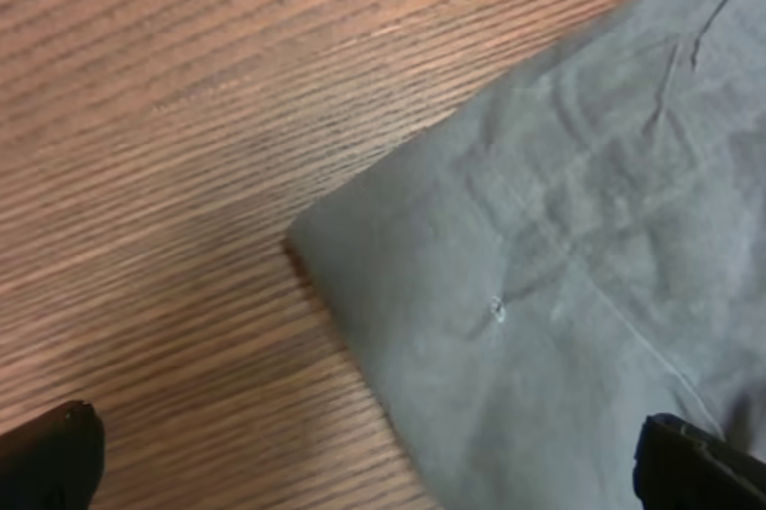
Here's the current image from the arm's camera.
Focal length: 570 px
To reach the grey cloth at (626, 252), the hand has to go right.
The fingertips would draw level with the grey cloth after a forward move of 8.6 cm.
